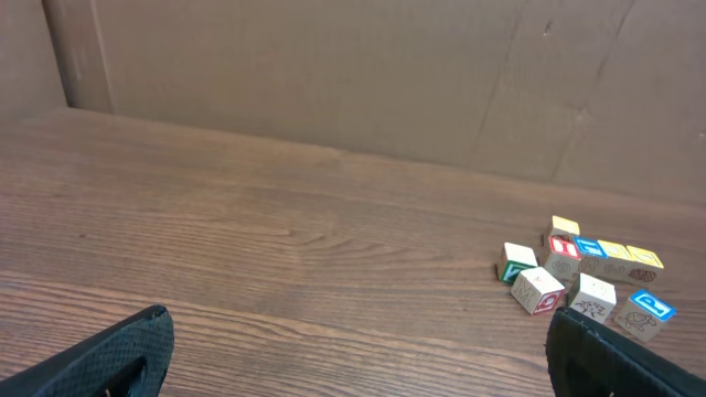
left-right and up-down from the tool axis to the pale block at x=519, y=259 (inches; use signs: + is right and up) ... [6.6, -5.6]
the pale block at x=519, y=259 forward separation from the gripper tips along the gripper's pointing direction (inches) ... 9.0
